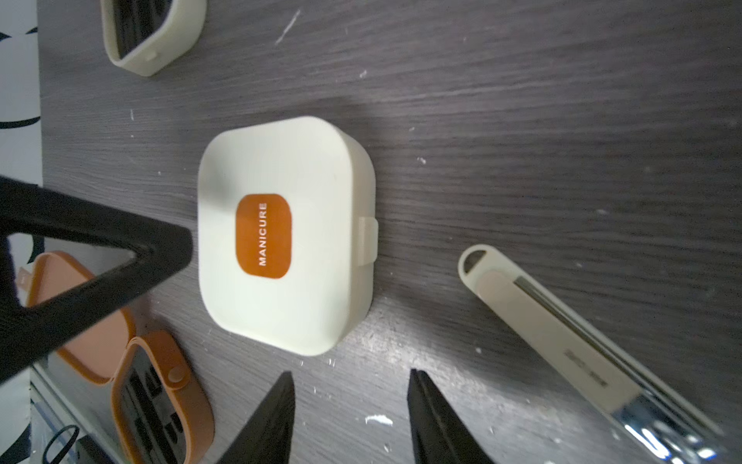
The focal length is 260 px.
Would you say the tan-brown case @ (152, 386) or the cream case @ (281, 232) is farther from the gripper's fingertips?
A. the cream case B. the tan-brown case

B

Taking the cream-handled clipper as the fixed target, in which direction, right or left, must the cream case @ (281, 232) travel within the frame?
A. left B. right

B

Would you say the tan-brown case @ (152, 386) is farther from the viewer than the cream-handled clipper, or closer to the viewer?
A. closer B. farther

B

Tell me whether the cream-handled clipper needs to go down or up in the image to reach the cream case @ (281, 232).
A. down B. up

B

